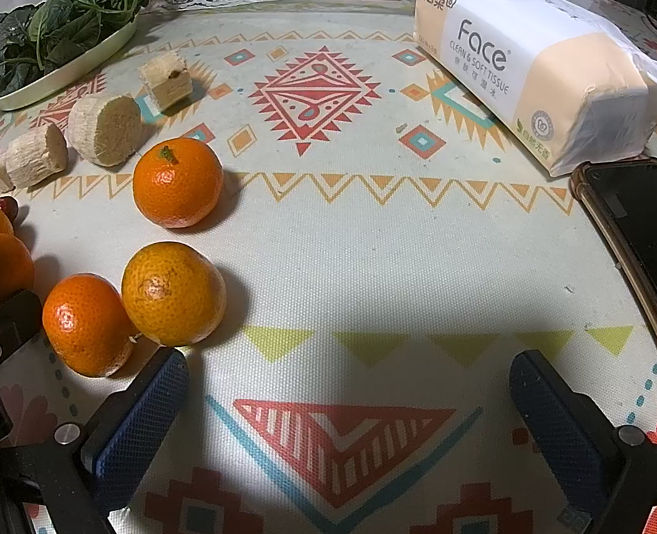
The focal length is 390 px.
how far is the spot at pixel (334, 247) from the spot at pixel (544, 345) in real life
In mm, please.
Answer:
Approx. 82 millimeters.
From where the camera stands, is the spot at pixel (653, 138) or the spot at pixel (334, 247) closer?
Answer:
The spot at pixel (334, 247).
Report the depth value at the spot at pixel (460, 294). In mm, please.
Answer:
Approx. 126 millimeters.
From this vantage point, how far off is the spot at pixel (377, 178)? In mm, please.
Answer:
Approx. 156 millimeters.
